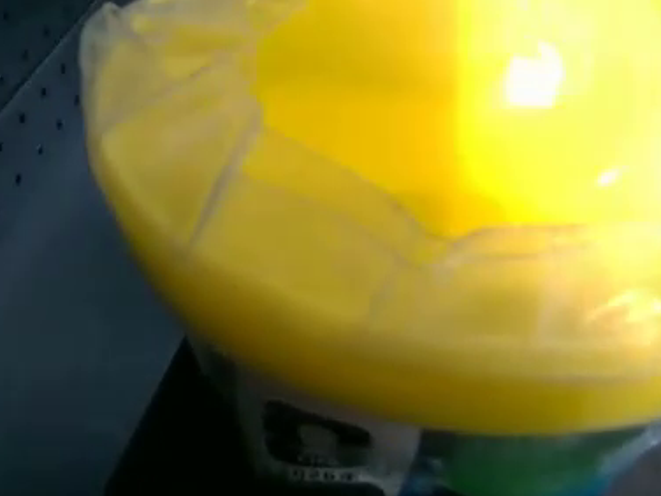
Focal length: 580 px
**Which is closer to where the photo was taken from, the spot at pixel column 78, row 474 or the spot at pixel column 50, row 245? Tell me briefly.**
Going with the spot at pixel column 78, row 474.

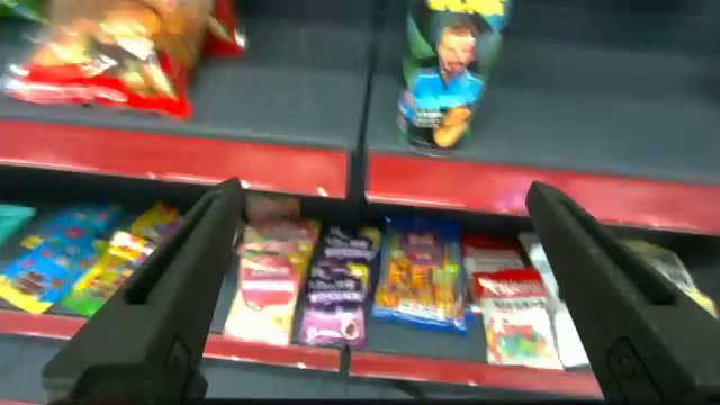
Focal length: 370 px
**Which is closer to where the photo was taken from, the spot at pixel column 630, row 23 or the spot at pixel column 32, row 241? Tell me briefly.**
Going with the spot at pixel column 630, row 23.

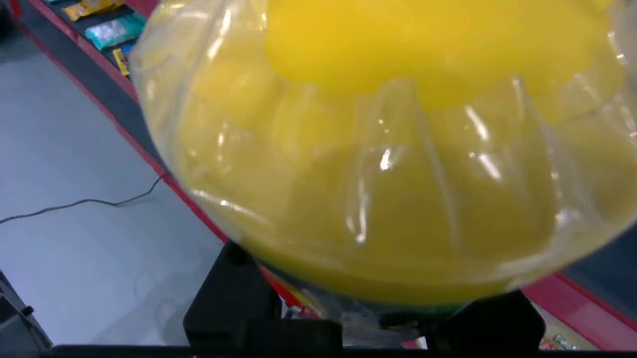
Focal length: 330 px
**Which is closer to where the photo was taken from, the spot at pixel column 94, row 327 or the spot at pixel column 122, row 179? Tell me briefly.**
Going with the spot at pixel column 94, row 327.

